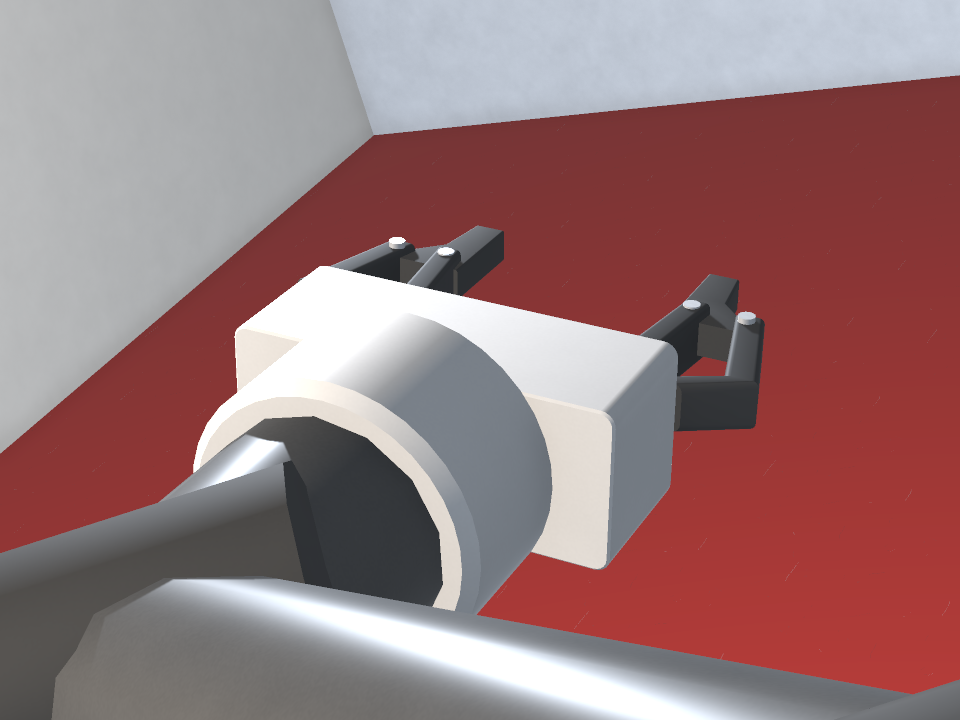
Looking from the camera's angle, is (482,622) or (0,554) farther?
(0,554)

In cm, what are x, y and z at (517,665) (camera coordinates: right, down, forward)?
(0.5, 4.0, 27.3)

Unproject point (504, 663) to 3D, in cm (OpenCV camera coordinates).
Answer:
(0.3, 4.0, 27.6)

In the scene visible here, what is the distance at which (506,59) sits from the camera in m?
3.900

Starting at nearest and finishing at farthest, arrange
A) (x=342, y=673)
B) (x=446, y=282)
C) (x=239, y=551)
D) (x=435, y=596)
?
1. (x=342, y=673)
2. (x=239, y=551)
3. (x=435, y=596)
4. (x=446, y=282)

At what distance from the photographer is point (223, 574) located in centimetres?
37.2

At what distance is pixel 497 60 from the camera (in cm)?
391.0

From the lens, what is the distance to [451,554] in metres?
0.444

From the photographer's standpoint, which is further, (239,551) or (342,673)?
(239,551)

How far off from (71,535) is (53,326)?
301.5 centimetres

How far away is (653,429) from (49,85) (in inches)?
117.68

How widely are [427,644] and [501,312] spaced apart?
0.726ft

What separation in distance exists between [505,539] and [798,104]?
322.9 cm

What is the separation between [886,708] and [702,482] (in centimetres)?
234.2

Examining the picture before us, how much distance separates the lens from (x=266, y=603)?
33.8cm

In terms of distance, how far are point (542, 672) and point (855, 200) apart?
296.4 cm

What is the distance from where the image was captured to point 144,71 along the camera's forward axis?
3551 millimetres

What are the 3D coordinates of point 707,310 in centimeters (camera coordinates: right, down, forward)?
(5.9, -1.3, 54.3)

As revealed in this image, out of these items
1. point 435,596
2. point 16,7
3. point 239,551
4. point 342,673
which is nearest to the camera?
point 342,673

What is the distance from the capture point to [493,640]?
0.939ft

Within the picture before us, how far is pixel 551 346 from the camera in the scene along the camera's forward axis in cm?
49.2

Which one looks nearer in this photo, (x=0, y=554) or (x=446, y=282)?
(x=0, y=554)

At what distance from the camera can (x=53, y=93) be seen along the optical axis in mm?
3361
